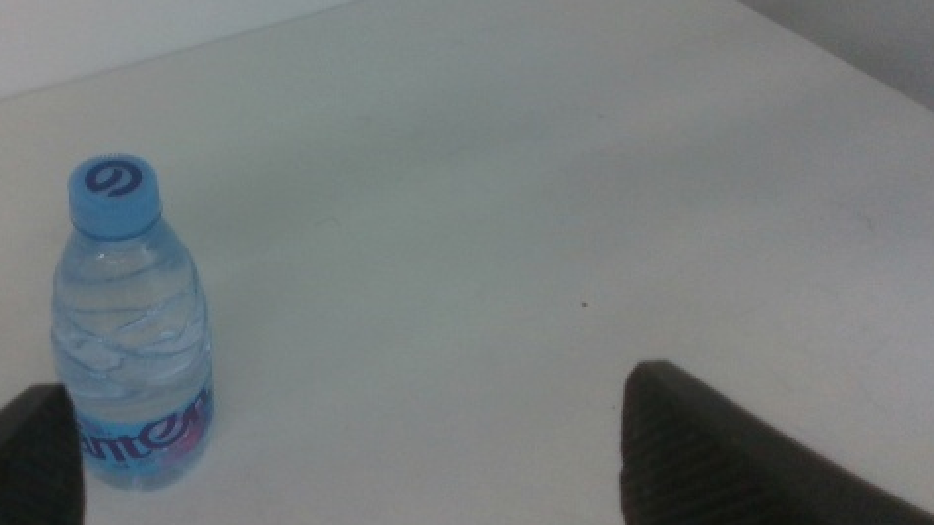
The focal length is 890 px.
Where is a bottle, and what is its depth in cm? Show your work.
Location: (128, 299)
Opposite edges: (54, 322), (207, 322)
Size in the image = 207 − 54 = 153 px
Actual size ≈ 6.2 cm
Depth = focal length × actual size / size in the image = 890 × 6.2 / 153 = 36.1 cm
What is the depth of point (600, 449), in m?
0.429
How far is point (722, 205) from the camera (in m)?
0.565
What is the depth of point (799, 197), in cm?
57.3
